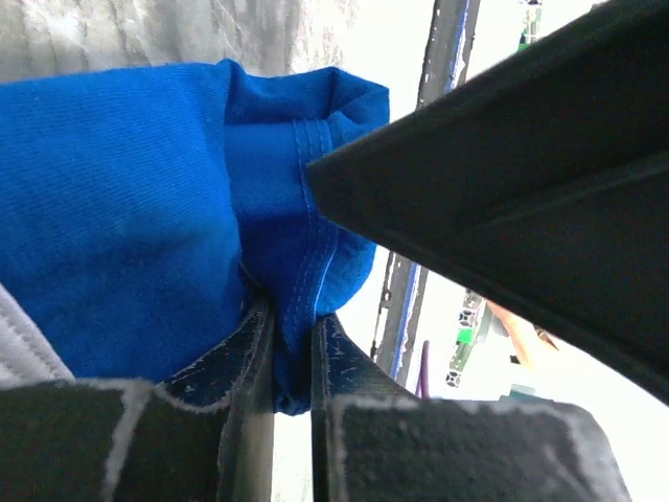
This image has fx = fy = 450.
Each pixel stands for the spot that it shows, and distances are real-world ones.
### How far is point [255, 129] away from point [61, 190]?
My estimate is 2.0 inches.

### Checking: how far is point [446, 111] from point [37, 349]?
They're about 3.3 inches apart.

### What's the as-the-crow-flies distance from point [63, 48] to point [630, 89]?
Looks like 3.9 inches.

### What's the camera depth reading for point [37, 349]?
Roughly 3.0 inches.

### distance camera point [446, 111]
3.3 inches, roughly.

